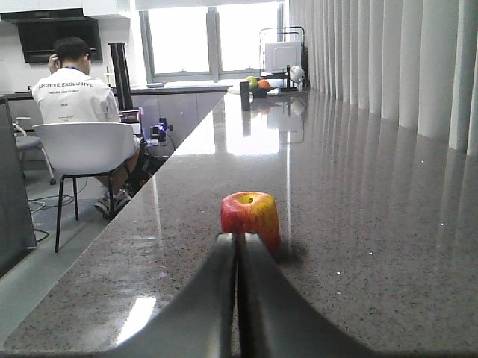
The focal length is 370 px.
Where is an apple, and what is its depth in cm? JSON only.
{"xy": [249, 220], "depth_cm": 37.7}
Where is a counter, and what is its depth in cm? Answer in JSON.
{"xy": [358, 223], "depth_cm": 48.4}
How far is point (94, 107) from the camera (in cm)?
219.5
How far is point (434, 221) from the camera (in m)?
0.478
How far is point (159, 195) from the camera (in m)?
0.638
